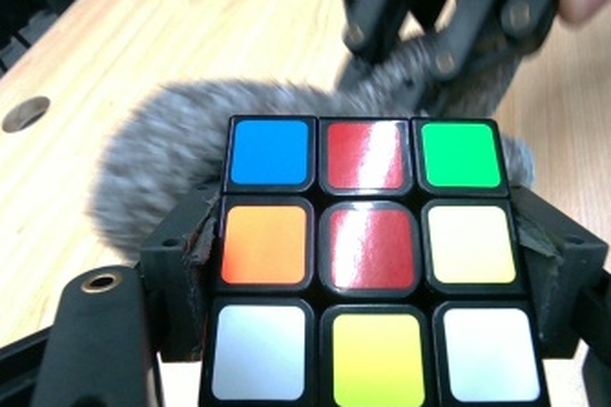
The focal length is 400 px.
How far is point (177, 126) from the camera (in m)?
0.102
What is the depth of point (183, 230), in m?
0.077
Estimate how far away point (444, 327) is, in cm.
7.4
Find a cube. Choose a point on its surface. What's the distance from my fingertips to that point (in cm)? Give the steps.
Where the fingertips would meet: pixel (363, 220), depth ≈ 11.2 cm
Cube: pixel (365, 263), depth ≈ 8.1 cm
Forward = object depth - fingertip depth = 8.1 - 11.2 = -3.1 cm
Right of the fingertips ≈ -0.2 cm
Down from the fingertips ≈ 0.8 cm
Straight-line distance = √(forward² + right² + down²) = √((-3.1)² + (-0.2)² + 0.8²) = 3.2 cm
